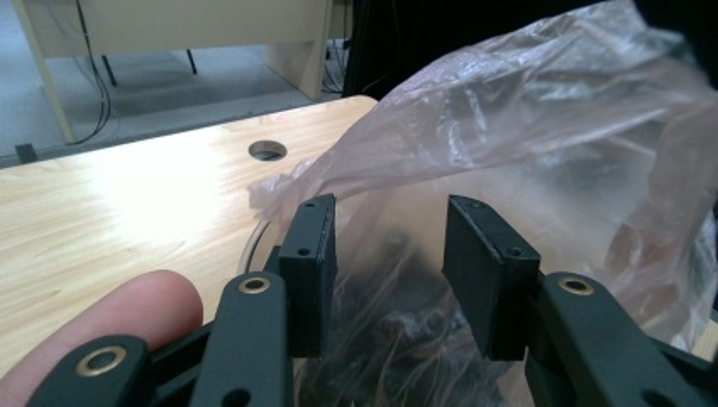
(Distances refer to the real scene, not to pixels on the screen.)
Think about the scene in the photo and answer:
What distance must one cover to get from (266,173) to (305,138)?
10.0 centimetres

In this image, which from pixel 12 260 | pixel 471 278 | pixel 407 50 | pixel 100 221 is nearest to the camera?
pixel 471 278

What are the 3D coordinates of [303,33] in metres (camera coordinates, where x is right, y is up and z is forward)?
(-0.266, 0.821, 1.763)

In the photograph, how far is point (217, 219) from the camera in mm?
373

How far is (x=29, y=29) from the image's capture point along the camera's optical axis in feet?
3.789

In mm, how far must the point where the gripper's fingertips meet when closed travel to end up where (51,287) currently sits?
311

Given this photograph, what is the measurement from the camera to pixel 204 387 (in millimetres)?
48

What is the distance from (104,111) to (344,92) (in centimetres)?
104.8

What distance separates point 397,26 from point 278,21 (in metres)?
0.595

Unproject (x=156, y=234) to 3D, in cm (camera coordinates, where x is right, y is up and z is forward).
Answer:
(-19.0, -2.9, 34.4)

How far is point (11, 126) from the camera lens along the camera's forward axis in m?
1.370

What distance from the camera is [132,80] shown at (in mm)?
1836

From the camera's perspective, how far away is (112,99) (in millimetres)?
1671

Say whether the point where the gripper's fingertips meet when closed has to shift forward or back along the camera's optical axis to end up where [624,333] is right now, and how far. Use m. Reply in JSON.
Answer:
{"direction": "back", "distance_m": 0.056}

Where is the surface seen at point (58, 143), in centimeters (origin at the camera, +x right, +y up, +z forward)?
(-111.5, 22.4, 135.1)

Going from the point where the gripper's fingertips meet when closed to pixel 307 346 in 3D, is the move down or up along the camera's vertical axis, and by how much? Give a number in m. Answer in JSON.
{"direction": "down", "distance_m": 0.024}

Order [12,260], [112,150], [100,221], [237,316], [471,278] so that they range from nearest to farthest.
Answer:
[237,316] → [471,278] → [12,260] → [100,221] → [112,150]

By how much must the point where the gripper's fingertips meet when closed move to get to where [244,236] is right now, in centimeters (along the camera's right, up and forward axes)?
(-12.3, -2.5, 25.0)

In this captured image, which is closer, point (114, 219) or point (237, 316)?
point (237, 316)

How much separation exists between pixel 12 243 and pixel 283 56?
2.018m

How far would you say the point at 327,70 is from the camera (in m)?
2.170

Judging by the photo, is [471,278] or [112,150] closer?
[471,278]

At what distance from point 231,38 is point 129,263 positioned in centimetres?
149.3

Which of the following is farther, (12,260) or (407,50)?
(407,50)

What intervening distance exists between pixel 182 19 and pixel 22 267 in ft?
4.562

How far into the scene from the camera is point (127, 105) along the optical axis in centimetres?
165.9

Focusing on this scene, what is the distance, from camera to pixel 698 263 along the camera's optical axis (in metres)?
0.132
